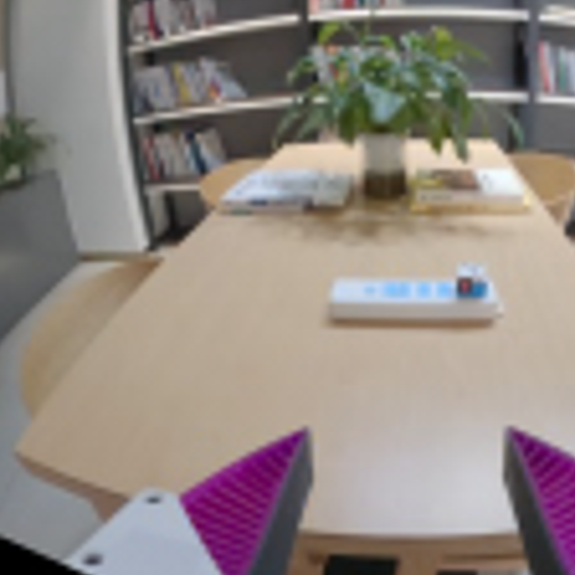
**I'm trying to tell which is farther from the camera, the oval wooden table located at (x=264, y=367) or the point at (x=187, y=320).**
the point at (x=187, y=320)

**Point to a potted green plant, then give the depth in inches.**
(x=387, y=89), 27.8 inches

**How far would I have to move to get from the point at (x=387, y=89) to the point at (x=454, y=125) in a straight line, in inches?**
5.2 inches

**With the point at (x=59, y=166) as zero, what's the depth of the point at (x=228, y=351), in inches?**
-77.2 inches

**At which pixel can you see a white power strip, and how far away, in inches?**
(x=413, y=295), 19.9 inches

